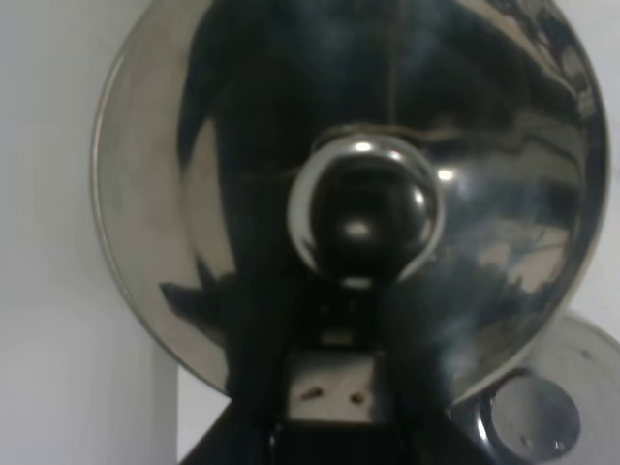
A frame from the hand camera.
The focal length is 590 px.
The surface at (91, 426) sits 368 millimetres from the camera.
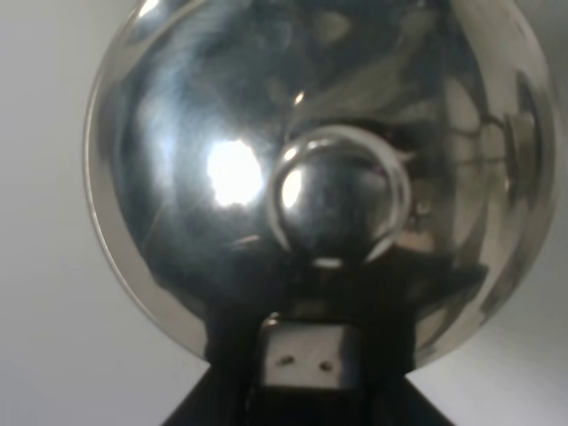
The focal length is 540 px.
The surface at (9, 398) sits 309 millimetres from the camera.
